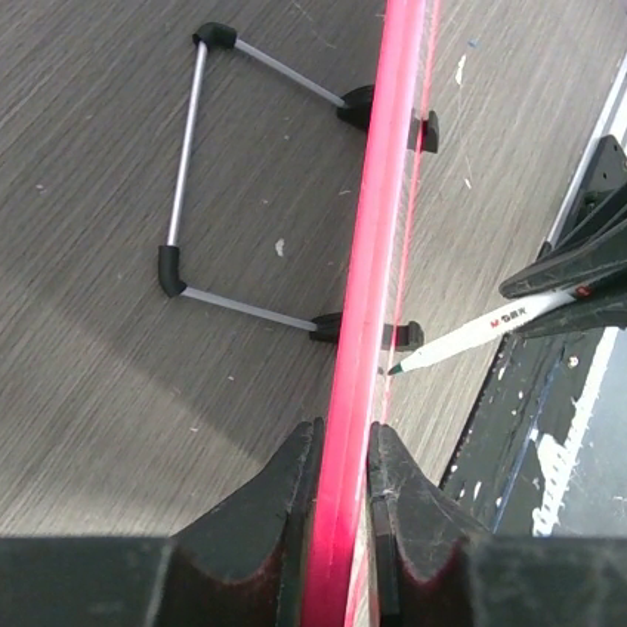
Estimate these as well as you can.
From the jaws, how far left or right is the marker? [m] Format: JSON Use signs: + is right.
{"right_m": 0.073}

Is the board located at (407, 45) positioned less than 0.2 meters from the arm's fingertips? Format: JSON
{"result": true}

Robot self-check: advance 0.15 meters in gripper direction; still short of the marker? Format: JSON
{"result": false}

